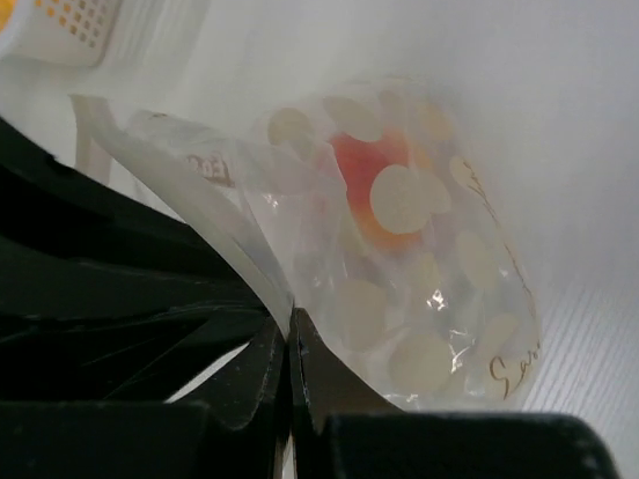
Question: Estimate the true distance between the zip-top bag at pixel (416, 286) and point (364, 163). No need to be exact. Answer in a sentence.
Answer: I get 91 millimetres.

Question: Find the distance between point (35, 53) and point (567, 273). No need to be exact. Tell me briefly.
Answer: Just about 405 millimetres.

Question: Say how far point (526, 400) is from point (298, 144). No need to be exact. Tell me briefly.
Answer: Roughly 223 millimetres in a straight line.

